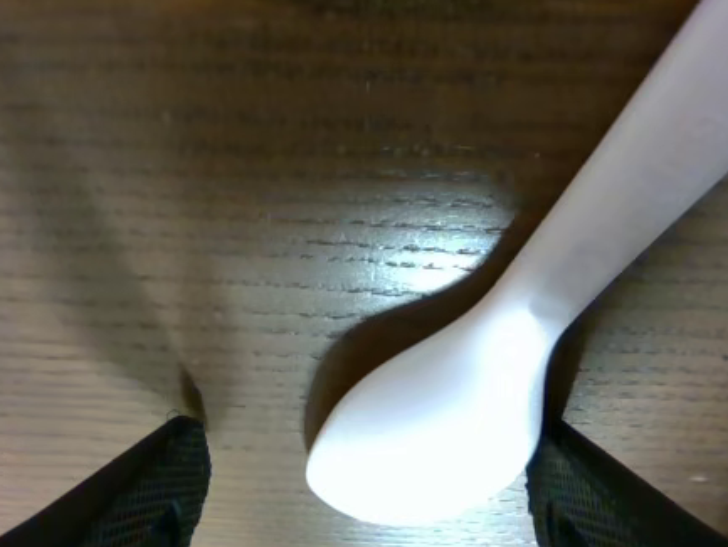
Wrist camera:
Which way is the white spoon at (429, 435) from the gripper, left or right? The lateral correction needed for the white spoon at (429, 435) is to the right.
